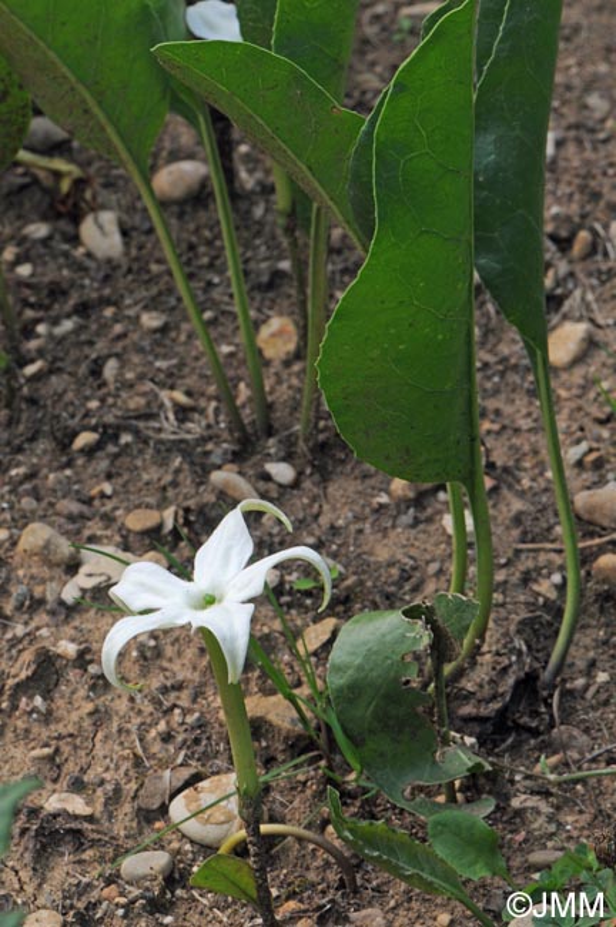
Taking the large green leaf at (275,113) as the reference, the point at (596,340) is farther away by 17.2 cm.
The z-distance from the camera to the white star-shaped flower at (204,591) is 41.8 cm.
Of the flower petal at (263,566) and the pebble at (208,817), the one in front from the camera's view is the flower petal.
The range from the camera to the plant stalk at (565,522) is 51.5 cm.
